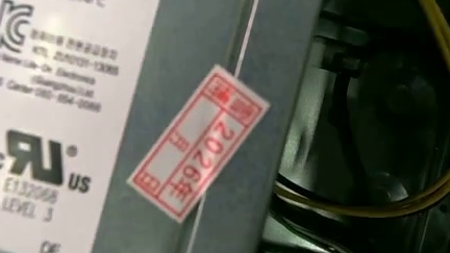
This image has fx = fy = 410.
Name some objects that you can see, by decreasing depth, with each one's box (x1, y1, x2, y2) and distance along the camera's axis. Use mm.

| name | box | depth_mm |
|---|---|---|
| black cable | [332, 71, 369, 192] | 194 |
| black cable | [277, 173, 338, 204] | 158 |

